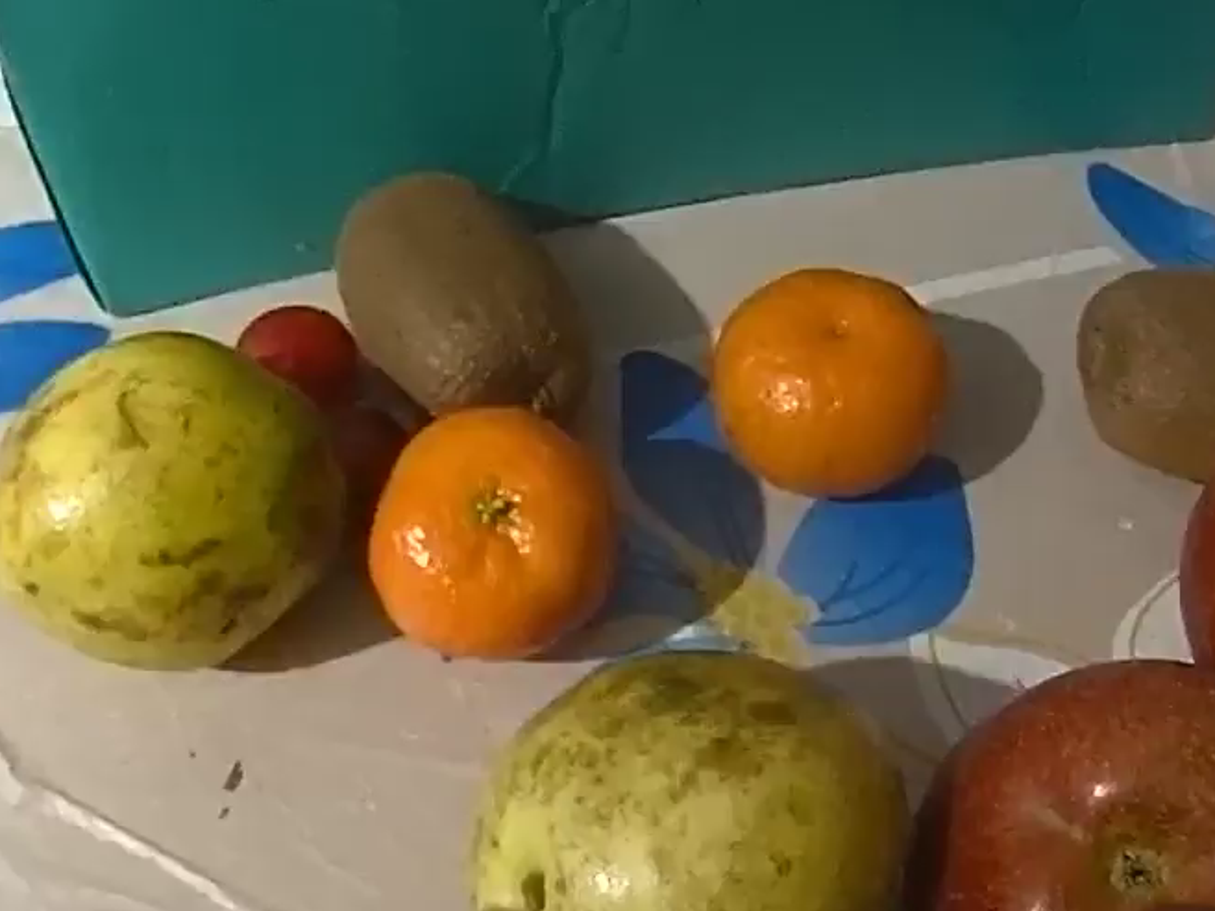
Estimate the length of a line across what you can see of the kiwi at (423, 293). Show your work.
Real size ≈ 4.5 cm
Endpoints: (340, 289), (575, 302)
Size in pixels = √((575 - 340)² + (302 - 289)²) = 235 px
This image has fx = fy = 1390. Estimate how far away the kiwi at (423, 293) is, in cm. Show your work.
Depth = focal length × real size / size in pixels = 1390 × 4.5 / 235 = 26.6 cm
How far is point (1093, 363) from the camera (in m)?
0.254
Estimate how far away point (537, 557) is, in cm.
22.4
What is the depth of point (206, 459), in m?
0.213
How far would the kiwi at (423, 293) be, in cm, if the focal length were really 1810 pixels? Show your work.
Depth = focal length × real size / size in pixels = 1810 × 4.5 / 235 = 34.7 cm
